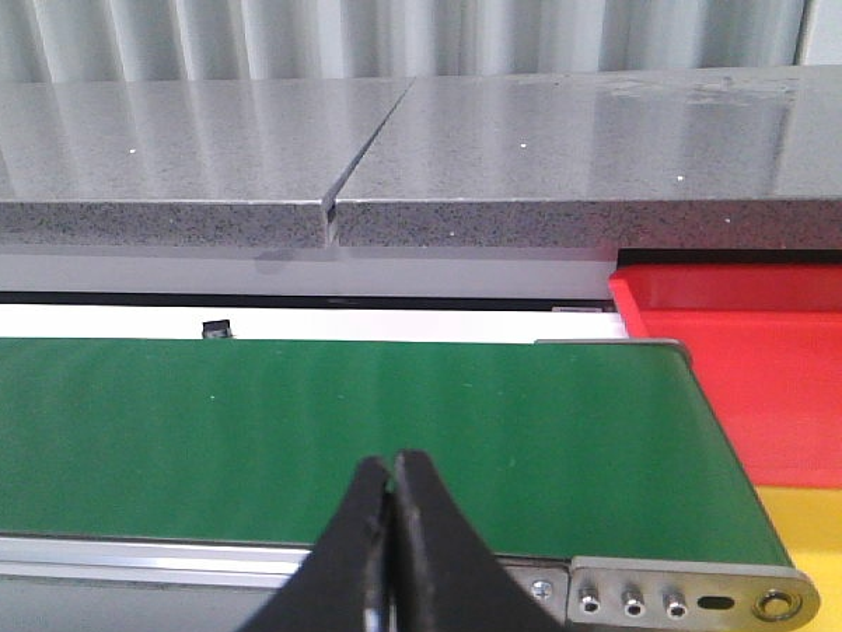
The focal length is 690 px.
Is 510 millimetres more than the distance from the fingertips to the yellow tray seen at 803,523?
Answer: yes
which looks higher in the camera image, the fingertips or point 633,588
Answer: the fingertips
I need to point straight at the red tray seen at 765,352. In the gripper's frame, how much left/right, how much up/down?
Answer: 25.6 centimetres to the right, 12.0 centimetres down
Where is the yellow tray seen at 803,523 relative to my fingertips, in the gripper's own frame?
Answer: 18.9 centimetres to the right, 13.2 centimetres down, 17.4 centimetres forward
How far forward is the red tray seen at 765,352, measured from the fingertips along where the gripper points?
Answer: 34.9 centimetres
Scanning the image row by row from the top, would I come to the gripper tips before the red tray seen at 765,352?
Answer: no
